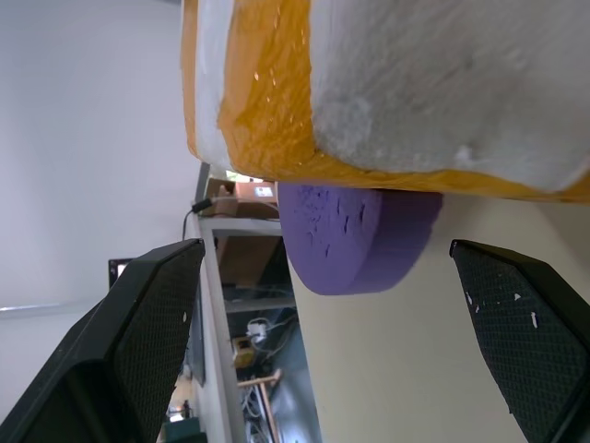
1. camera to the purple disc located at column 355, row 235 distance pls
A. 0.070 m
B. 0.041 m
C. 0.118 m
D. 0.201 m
C
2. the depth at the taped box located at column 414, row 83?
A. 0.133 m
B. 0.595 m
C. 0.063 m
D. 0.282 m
C
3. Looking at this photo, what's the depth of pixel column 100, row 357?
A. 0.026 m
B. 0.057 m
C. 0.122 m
B
